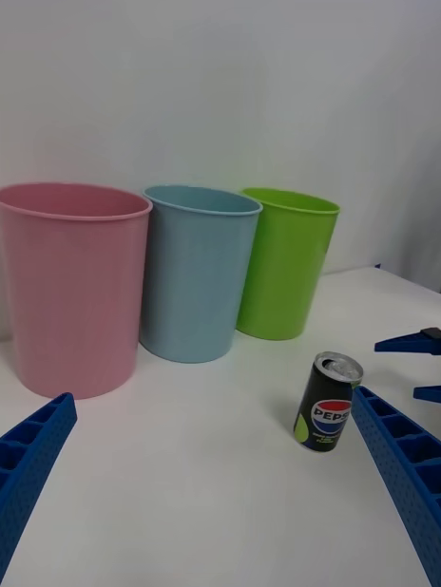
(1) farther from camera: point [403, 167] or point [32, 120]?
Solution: point [403, 167]
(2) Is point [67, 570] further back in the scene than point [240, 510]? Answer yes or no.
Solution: no
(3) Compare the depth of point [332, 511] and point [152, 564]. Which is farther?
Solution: point [332, 511]
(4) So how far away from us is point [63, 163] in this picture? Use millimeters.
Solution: 478 mm
